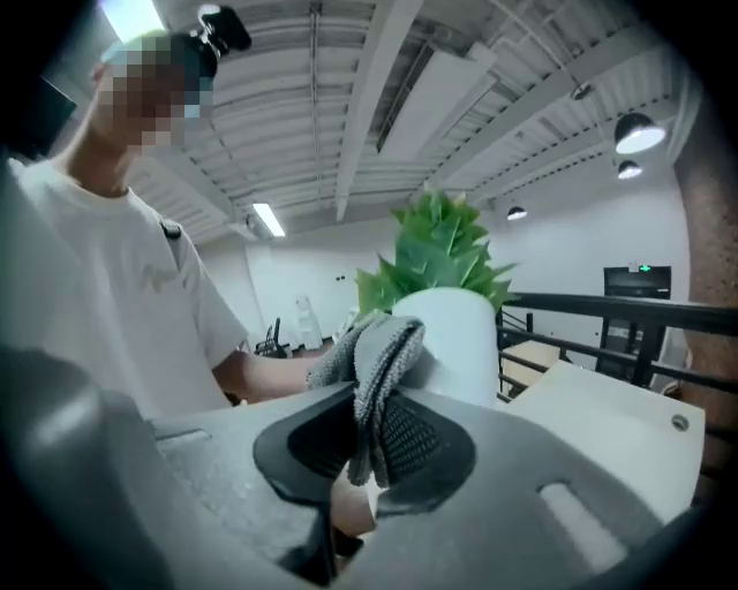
(1) Compute the depth of the point at (x=286, y=308) in camera coordinates. Roughly is fine. Tell me briefly.
Solution: Depth: 3.6 metres.
(2) Quick one: depth of the point at (x=298, y=183)? Roughly is fine. Tell me briefly.
Solution: 2.3 metres.
(3) How far into the scene is the point at (x=507, y=224), counting from the camera? Roughly is fine. Answer in a sentence.
Solution: I'd say 4.4 metres.
